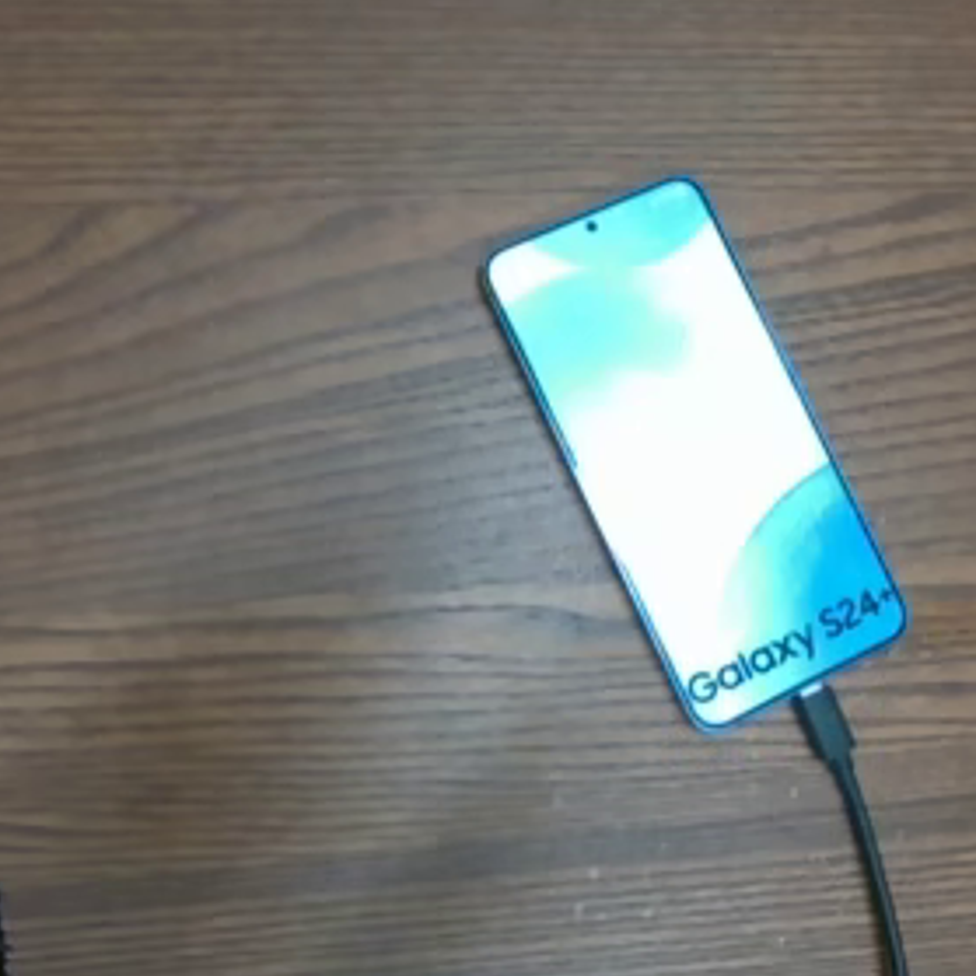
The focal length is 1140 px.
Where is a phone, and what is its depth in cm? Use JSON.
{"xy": [669, 397], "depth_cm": 34.3}
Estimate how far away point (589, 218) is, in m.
0.35
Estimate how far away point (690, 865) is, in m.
0.34
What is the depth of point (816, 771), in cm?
34.4
